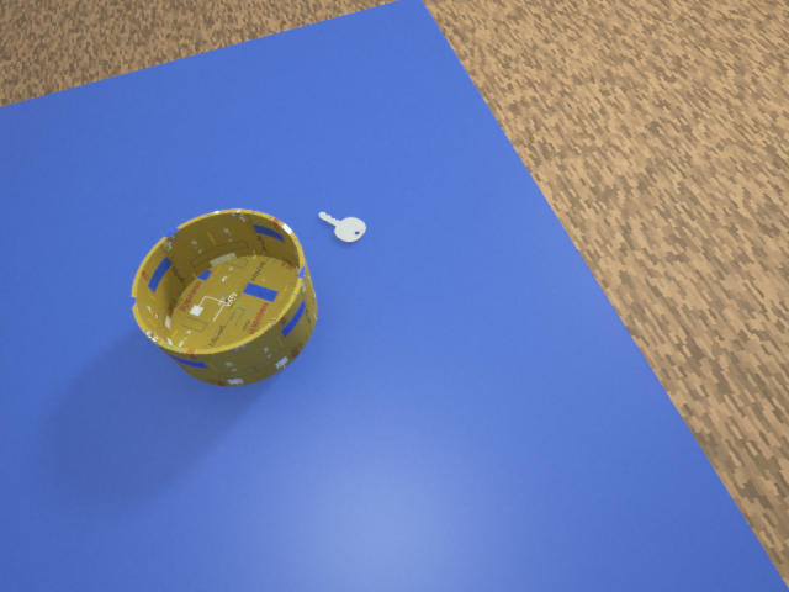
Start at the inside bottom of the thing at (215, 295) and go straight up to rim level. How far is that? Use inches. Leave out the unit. 1.9
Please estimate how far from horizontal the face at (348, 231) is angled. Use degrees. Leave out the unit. 0
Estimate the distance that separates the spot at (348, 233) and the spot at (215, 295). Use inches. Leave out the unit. 4.4
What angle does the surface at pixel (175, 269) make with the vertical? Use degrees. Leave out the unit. 3
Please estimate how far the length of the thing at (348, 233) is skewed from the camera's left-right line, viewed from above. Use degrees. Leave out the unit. 36
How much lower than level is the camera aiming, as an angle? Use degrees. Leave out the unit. 57
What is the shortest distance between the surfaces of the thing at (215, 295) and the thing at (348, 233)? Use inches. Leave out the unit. 1.6
